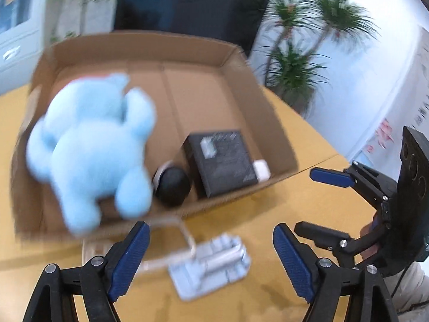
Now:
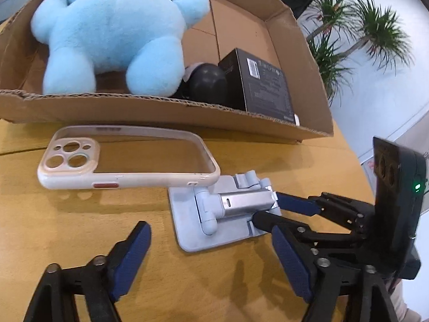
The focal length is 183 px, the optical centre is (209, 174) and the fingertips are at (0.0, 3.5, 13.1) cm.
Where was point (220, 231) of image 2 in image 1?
[206, 284]
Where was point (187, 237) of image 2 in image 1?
[184, 292]
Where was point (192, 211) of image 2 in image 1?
[184, 275]
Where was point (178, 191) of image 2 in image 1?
[174, 264]
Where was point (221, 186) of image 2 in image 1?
[202, 252]
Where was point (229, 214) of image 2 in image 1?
[210, 272]
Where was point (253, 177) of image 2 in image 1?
[225, 239]
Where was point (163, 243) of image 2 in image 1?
[170, 298]
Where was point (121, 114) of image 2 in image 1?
[123, 227]
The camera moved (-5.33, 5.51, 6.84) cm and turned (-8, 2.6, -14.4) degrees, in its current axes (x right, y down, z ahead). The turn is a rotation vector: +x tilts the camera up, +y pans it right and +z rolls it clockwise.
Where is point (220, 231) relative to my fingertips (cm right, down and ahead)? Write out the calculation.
Match in image 1: (206, 284)
Lens distortion: too large to triangulate
Estimated depth ≈ 14.4 cm
Right of the camera ≈ 0.9 cm
Down from the camera ≈ 4.7 cm
Offset = (right, down, depth) - fingertips = (0.9, 4.7, 14.4) - (0.0, 3.5, 13.1) = (0.9, 1.2, 1.3) cm
If I closed now, would that point be between the fingertips? maybe
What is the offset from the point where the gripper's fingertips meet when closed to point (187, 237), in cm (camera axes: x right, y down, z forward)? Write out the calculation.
Match in image 1: (184, 292)
Lens distortion: too large to triangulate
Estimated depth ≈ 13.3 cm
Right of the camera ≈ -1.6 cm
Down from the camera ≈ 4.8 cm
Offset = (right, down, depth) - fingertips = (-1.6, 4.8, 13.3) - (0.0, 3.5, 13.1) = (-1.6, 1.3, 0.2) cm
If I closed now, would that point be between the fingertips? maybe
